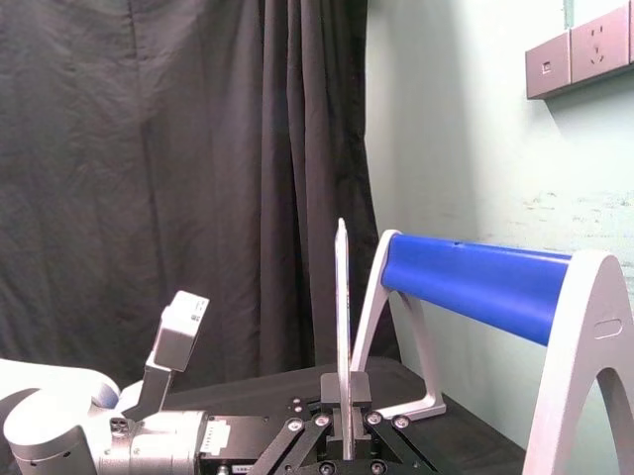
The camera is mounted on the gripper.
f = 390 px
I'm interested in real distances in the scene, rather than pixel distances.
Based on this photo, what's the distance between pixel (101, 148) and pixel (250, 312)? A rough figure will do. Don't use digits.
Twenty-six inches
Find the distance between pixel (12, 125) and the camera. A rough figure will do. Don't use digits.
Forty-five inches
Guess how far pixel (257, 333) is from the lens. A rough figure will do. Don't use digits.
Forty-four inches
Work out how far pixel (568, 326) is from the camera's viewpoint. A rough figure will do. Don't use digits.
Ten inches
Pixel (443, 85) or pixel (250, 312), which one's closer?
Pixel (443, 85)
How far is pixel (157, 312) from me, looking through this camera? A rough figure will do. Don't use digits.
Forty-seven inches
